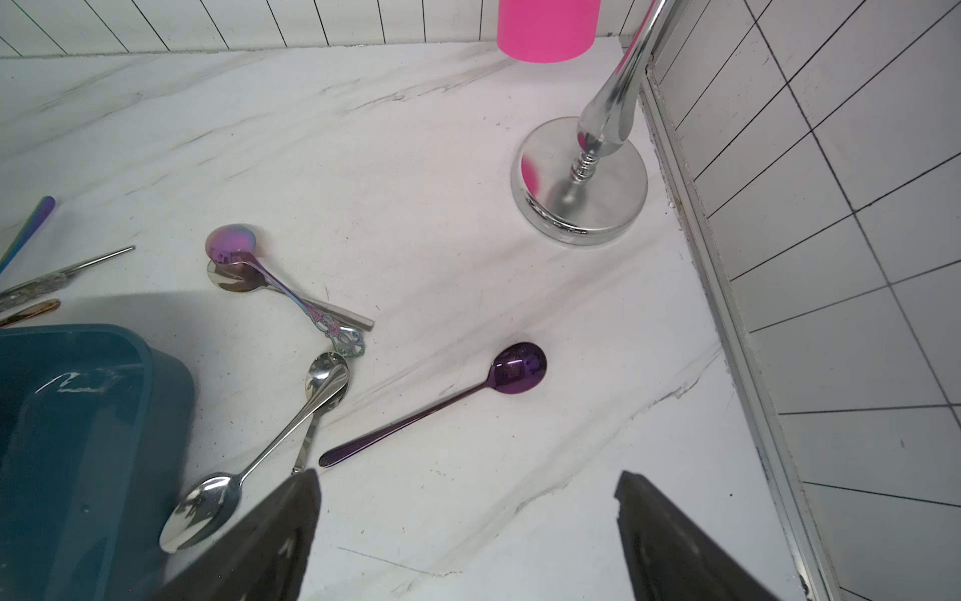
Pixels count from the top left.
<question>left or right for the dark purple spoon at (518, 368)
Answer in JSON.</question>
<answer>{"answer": "right"}</answer>
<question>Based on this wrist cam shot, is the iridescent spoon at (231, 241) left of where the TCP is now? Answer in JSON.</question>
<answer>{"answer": true}</answer>
